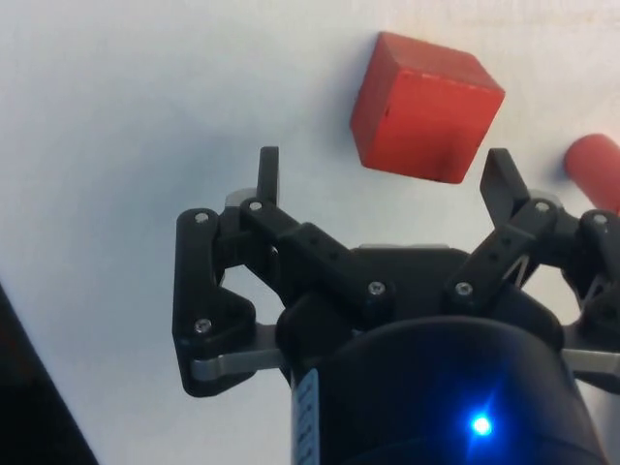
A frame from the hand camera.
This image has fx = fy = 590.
How broad is the cube? No need to be exact.
Answer: 0.07m
Between the cube at (x=426, y=108) and the cylinder at (x=595, y=168), what's the distance? No need to be exact.
Answer: Around 0.11m, point to point.
